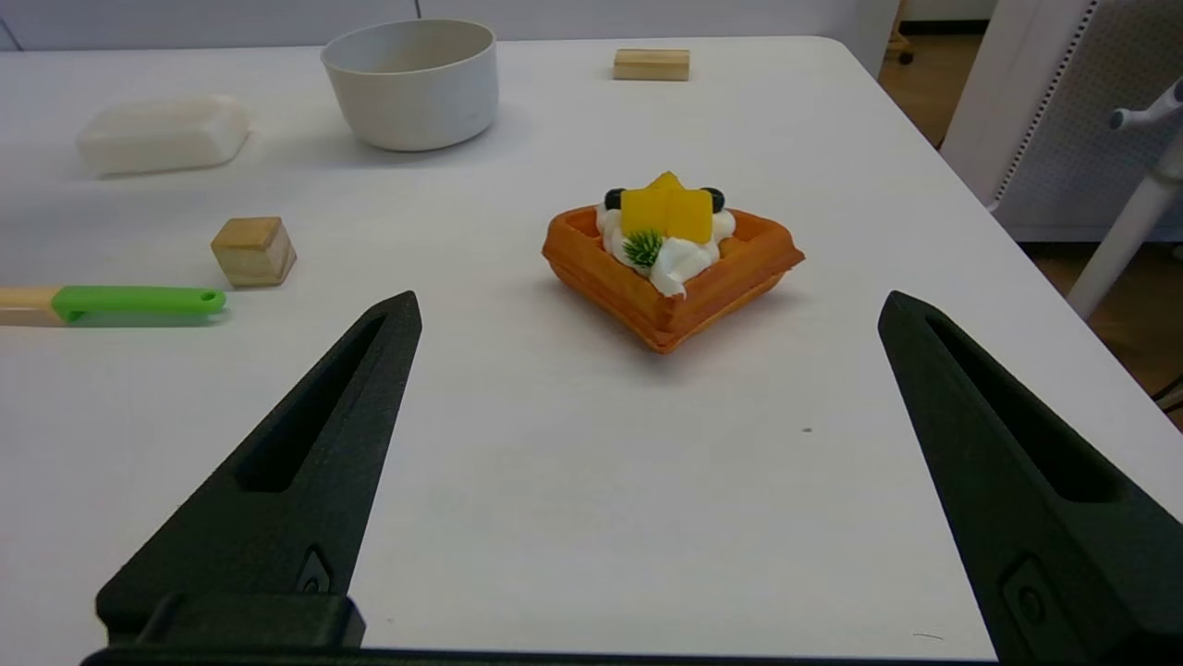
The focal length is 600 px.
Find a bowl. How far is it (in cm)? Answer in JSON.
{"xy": [410, 84], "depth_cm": 43.6}
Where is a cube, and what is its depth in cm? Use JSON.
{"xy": [254, 251], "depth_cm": 35.0}
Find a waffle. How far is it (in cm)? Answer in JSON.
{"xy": [670, 258], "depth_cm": 29.9}
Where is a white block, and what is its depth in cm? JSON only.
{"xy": [165, 133], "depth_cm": 45.5}
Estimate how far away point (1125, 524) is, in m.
0.07
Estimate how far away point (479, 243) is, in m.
0.40
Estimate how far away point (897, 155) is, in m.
0.48
